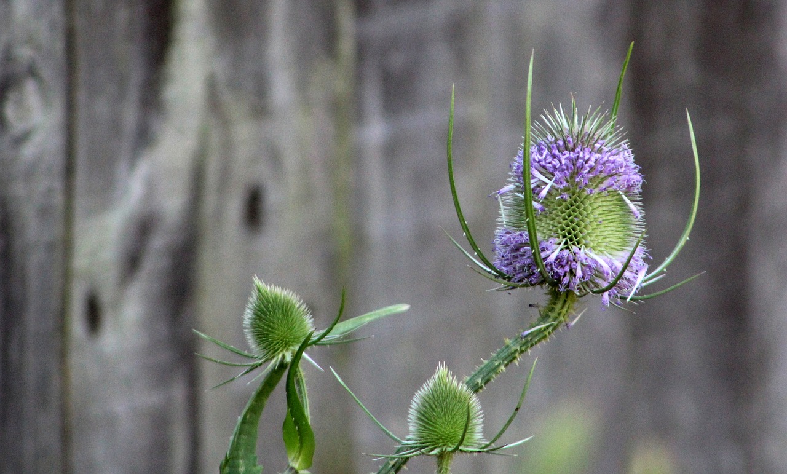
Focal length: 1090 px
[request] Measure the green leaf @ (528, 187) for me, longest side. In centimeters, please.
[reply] Around 7.4 cm, longest side.
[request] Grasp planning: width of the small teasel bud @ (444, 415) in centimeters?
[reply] It's about 2.4 cm across.
